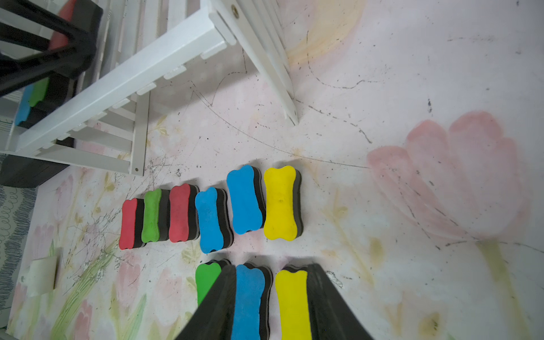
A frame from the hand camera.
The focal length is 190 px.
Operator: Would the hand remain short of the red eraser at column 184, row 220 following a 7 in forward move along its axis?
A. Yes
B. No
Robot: B.
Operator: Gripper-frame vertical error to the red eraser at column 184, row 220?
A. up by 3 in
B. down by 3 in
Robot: B.
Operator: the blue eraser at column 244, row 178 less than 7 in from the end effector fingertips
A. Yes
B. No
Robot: A.
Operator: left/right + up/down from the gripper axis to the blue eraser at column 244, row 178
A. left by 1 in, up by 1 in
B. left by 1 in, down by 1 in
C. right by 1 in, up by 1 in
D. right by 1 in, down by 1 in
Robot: B.
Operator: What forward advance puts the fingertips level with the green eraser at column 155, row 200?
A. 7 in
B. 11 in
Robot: A.
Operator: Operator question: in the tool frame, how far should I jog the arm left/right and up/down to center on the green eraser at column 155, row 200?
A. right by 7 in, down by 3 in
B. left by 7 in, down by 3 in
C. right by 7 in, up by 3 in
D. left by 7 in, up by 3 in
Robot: B.
